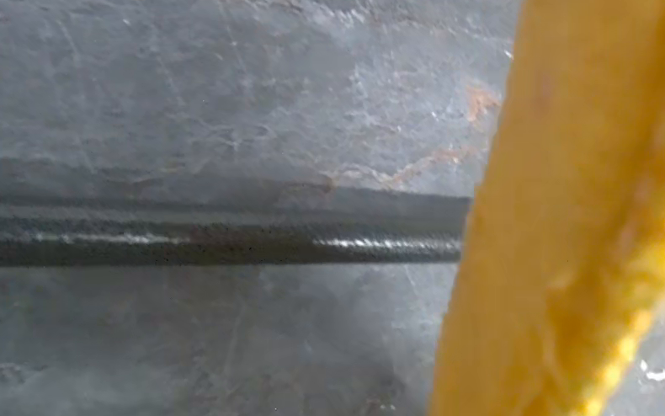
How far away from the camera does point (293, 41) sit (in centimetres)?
17.0

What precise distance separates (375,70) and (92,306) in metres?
0.100

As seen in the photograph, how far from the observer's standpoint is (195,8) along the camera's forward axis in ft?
0.525

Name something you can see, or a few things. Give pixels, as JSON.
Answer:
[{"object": "held insole", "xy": [640, 97]}]

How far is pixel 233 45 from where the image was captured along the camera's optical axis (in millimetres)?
163

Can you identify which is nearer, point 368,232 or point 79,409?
point 79,409

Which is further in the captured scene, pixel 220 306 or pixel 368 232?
pixel 368 232

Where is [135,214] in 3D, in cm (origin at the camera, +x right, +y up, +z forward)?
(-4.3, -0.2, 14.3)

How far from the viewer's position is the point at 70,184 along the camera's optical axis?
0.460 feet

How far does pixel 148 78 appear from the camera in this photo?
0.499 feet

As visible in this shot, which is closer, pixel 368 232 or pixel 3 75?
pixel 3 75

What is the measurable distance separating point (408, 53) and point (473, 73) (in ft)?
0.089

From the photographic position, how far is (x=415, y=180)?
0.591 feet

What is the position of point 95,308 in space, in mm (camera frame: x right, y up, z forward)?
(-51, -21, 138)

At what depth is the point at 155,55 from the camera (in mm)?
154

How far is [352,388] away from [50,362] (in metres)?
0.071

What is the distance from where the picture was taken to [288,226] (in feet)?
0.520

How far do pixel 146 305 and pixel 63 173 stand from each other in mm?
32
